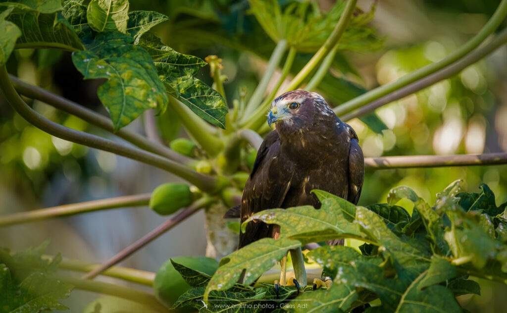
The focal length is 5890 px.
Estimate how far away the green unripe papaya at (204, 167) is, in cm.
746.7
